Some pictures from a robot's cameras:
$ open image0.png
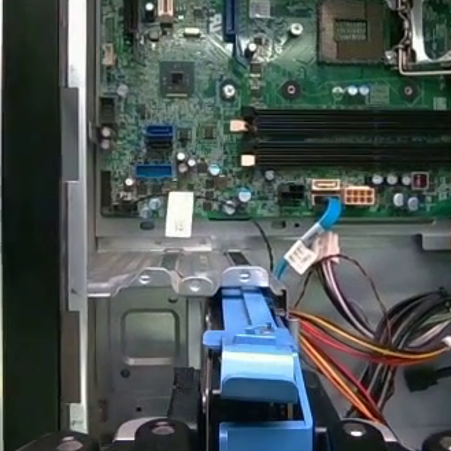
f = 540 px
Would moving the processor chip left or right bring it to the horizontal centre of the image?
left
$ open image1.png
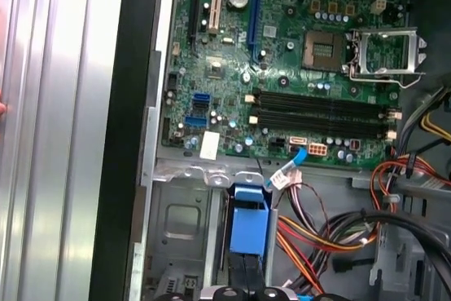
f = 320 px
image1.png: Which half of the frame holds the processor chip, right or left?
right
